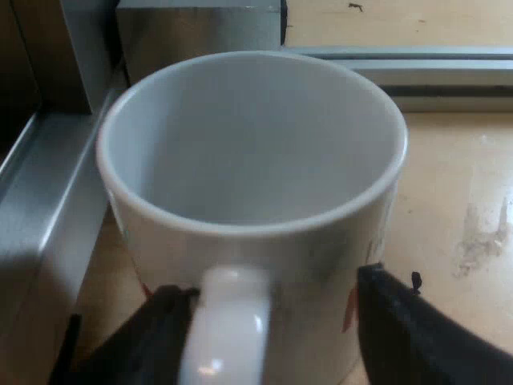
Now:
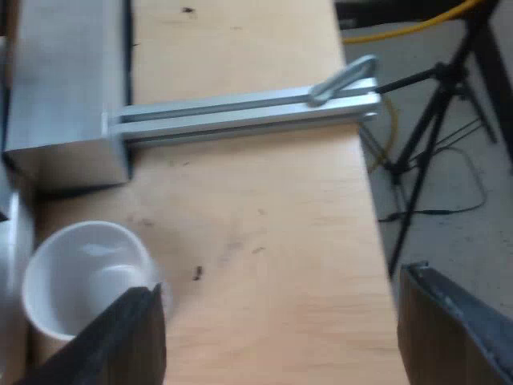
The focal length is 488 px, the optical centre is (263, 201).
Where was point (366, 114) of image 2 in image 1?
out of view
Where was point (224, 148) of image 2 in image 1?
[422, 122]
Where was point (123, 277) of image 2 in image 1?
hidden
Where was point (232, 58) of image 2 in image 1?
[419, 42]
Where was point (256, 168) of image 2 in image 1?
[482, 148]
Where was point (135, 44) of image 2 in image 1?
[290, 25]
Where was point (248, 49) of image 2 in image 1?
[440, 37]
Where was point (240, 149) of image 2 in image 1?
[448, 125]
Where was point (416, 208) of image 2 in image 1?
out of view
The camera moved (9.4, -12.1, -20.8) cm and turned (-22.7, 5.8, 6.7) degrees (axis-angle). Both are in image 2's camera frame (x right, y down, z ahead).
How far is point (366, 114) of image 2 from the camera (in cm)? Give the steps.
Same point in image 1: out of view, so can't triangulate
Depth by eye ≈ 47.9 cm
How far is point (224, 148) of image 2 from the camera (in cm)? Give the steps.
Same point in image 1: (422, 122)
Lens distortion: small
Without the rotation = (422, 122) rotated by (22.7, -5.8, -6.7) degrees = (366, -116)
Shift in y = -116 - 148 = -264 px
Pixels from centre = -116 - 201 = -317 px
Depth = (focal length · move down - pixels from centre · move ahead) / shift = (488 · (-12.1) - (-317) · (-20.8)) / (-264) = (-5904.8 - 6593.6) / (-264) = -12498.4 / (-264) = 47.3 cm
